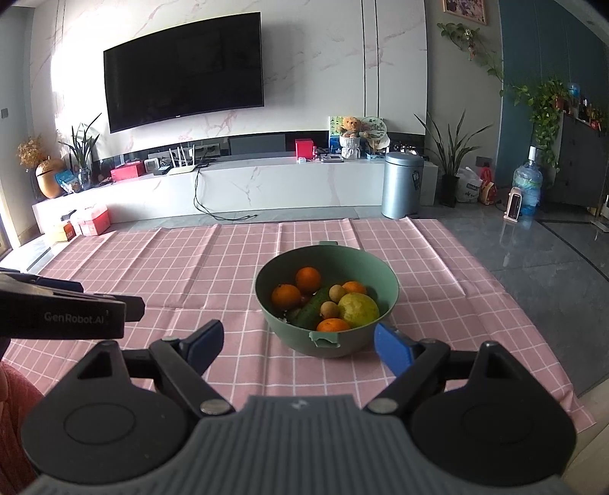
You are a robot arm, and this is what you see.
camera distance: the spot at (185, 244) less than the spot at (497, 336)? no
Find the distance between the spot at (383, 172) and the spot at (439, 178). 0.49 m
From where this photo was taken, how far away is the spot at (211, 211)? 1.87 m
